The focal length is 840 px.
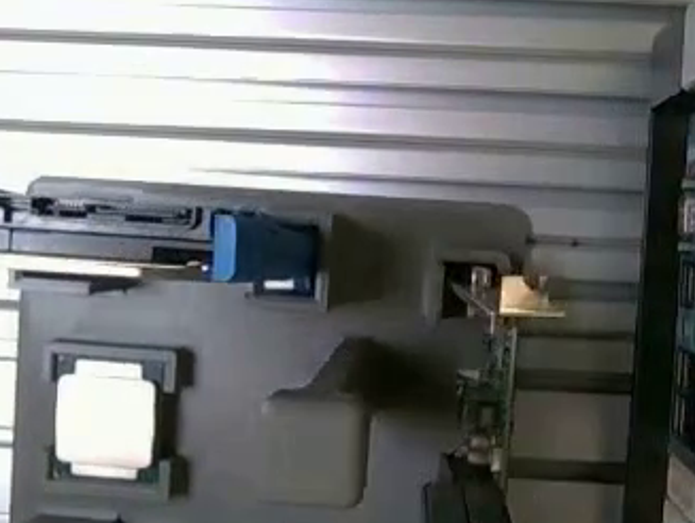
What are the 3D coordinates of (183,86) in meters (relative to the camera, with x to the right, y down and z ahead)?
(-0.071, -0.077, 0.372)

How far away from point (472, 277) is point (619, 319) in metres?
0.090

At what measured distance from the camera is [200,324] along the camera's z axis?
14.33 inches

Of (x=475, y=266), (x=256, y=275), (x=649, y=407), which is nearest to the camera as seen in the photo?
(x=256, y=275)

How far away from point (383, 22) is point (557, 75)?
3.08 inches

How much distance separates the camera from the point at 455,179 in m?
0.360

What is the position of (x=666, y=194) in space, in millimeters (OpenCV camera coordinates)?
(129, -27, 331)

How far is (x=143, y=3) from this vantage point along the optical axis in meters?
0.372

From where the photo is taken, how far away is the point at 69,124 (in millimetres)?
378

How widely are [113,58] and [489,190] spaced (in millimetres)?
174

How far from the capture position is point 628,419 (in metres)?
0.355

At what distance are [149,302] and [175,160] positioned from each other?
63 millimetres

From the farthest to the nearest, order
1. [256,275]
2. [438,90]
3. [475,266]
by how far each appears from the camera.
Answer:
[438,90]
[475,266]
[256,275]

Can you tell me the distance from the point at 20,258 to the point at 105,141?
165mm

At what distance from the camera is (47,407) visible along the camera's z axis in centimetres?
36.9

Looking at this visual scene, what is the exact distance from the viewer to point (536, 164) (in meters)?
0.357

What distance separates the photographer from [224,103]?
369 mm

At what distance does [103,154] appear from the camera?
37.5cm

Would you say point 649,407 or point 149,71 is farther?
point 149,71

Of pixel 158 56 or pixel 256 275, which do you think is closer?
pixel 256 275

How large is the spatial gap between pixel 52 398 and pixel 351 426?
0.650 feet

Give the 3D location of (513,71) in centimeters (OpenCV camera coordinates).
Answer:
(7.1, -8.1, 35.6)
